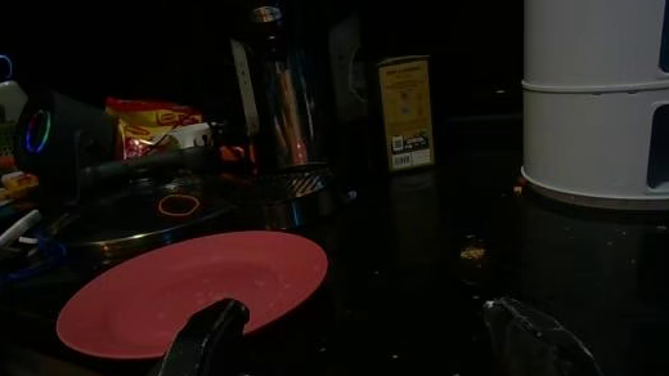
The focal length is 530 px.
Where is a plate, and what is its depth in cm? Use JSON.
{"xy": [128, 313], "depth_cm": 41.6}
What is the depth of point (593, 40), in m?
0.440
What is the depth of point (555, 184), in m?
0.518
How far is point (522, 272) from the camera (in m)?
0.392
